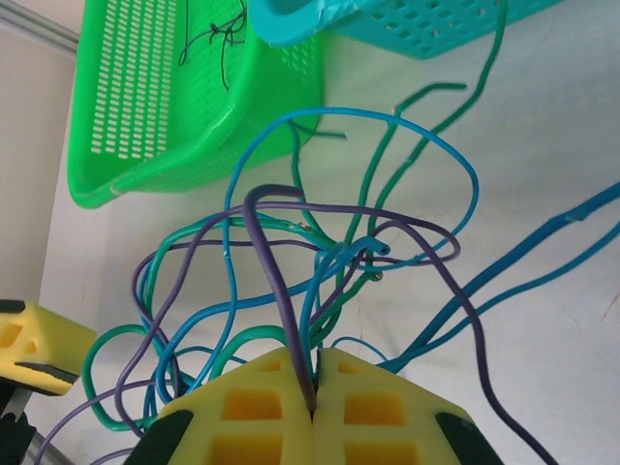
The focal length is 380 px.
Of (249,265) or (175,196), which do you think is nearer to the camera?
(249,265)

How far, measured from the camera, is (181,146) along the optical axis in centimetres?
22.0

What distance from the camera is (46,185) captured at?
730 mm

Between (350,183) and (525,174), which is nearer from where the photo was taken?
(525,174)

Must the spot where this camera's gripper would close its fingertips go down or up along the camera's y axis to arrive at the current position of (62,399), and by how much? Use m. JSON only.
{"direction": "down", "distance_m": 0.200}

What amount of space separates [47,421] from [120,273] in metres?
0.283

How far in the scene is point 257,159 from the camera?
0.935ft

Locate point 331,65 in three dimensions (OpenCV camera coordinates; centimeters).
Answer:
(1.8, -12.5, 28.4)

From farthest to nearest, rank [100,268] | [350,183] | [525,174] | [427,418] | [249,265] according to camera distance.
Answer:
1. [100,268]
2. [249,265]
3. [350,183]
4. [525,174]
5. [427,418]

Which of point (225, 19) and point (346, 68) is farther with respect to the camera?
point (225, 19)

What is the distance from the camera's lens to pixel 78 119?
1.176 feet

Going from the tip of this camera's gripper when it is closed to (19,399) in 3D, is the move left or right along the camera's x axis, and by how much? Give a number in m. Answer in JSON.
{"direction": "left", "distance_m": 0.155}

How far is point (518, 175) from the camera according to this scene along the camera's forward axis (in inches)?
7.47

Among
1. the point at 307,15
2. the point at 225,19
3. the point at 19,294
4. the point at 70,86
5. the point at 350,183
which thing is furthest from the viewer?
the point at 70,86

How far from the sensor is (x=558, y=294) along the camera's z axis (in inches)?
6.75

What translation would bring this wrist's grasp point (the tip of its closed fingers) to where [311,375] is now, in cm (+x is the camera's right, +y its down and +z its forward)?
(-0.1, -0.6, -1.9)

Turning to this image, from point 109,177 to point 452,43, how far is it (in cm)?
31.2

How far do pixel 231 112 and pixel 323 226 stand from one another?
0.105 meters

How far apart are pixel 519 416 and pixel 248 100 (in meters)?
0.201

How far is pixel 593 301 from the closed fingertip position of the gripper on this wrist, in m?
0.140

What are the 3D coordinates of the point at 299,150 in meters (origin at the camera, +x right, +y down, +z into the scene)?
(-0.006, -0.062, 0.289)

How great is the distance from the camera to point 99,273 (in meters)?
0.510

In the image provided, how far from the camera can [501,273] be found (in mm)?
186

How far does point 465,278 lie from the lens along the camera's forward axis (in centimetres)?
19.9

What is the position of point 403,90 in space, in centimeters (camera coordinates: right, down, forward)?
(6.0, -9.0, 24.1)

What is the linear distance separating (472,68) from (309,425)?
21.7 centimetres

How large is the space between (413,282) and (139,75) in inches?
14.06
